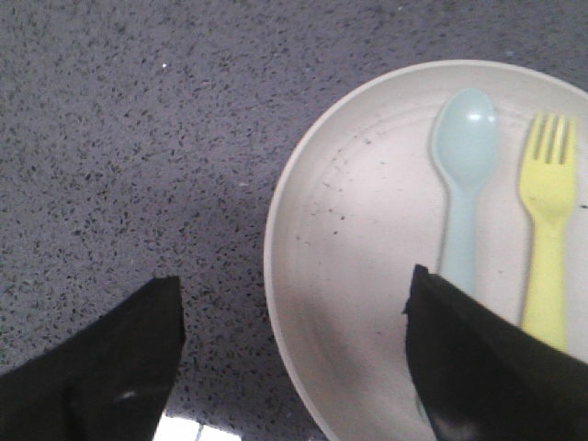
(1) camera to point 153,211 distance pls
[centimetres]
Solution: approximately 22.1 centimetres
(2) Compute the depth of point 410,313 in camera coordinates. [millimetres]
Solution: approximately 114 millimetres
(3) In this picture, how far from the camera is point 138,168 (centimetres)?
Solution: approximately 22.8 centimetres
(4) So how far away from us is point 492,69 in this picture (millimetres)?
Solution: approximately 224 millimetres
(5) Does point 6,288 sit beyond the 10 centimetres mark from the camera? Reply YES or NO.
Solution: YES
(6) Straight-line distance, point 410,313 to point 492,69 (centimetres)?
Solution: approximately 16.0 centimetres
